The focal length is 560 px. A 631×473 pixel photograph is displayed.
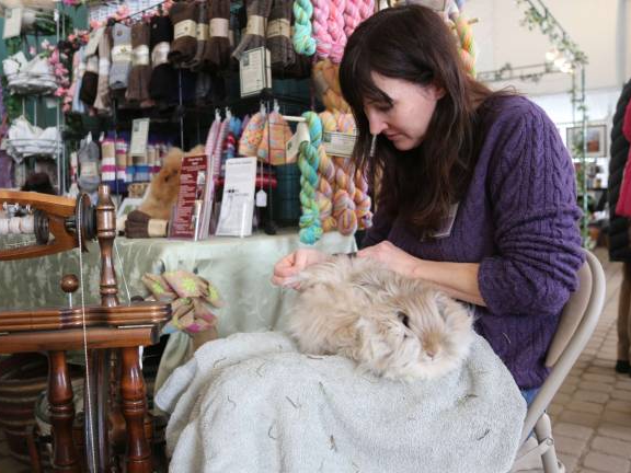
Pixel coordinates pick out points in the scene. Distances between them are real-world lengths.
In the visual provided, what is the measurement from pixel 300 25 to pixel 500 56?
26.9 feet

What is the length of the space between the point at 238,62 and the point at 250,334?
6.34 feet

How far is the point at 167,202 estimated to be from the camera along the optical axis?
2361mm

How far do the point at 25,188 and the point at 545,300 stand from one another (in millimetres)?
2606

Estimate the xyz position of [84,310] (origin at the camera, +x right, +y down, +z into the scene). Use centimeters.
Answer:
(-36, 12, 87)

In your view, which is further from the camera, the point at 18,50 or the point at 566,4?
the point at 566,4

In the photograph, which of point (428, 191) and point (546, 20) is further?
point (546, 20)

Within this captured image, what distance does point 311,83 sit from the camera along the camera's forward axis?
2471mm

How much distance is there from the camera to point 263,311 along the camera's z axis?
6.58ft

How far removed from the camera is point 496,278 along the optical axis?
3.05 ft

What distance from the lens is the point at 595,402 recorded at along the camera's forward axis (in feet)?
8.31

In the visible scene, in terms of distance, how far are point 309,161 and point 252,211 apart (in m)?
0.31

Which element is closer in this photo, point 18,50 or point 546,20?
point 18,50

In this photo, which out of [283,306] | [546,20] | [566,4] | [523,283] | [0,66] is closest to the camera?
[523,283]

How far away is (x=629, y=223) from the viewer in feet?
8.77

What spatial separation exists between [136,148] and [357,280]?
2.18 metres

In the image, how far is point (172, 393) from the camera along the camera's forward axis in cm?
100

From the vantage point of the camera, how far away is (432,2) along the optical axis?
2028mm

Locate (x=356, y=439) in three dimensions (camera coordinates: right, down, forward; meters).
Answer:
(0.06, 0.29, 0.80)

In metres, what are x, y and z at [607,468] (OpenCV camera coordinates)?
(0.99, 0.78, 1.91)

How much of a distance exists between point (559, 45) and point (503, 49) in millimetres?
2952

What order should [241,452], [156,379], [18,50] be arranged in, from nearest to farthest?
[241,452] → [156,379] → [18,50]

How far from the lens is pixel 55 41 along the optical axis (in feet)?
14.4
